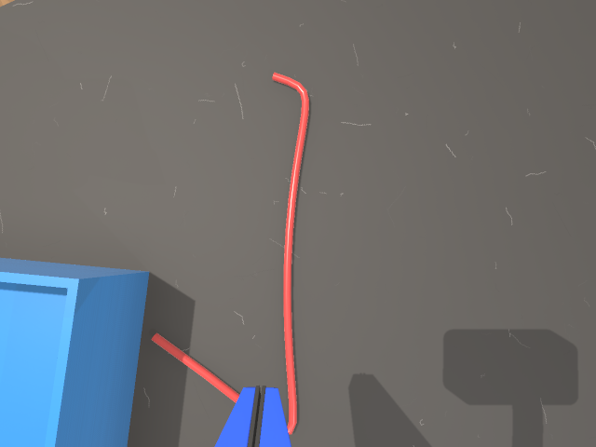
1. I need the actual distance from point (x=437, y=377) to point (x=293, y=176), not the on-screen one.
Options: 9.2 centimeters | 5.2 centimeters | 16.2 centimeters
16.2 centimeters
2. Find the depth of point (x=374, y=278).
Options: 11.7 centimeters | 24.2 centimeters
24.2 centimeters
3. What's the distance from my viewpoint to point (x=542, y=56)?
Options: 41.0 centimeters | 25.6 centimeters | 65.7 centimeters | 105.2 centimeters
25.6 centimeters
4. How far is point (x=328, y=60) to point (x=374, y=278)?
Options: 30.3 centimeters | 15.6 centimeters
15.6 centimeters
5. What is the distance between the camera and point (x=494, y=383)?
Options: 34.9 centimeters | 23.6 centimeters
23.6 centimeters
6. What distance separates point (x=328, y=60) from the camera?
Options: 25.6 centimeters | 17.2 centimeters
25.6 centimeters
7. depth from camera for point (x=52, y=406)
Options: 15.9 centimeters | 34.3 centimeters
15.9 centimeters
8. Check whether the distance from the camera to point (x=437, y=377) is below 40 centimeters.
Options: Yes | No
Yes
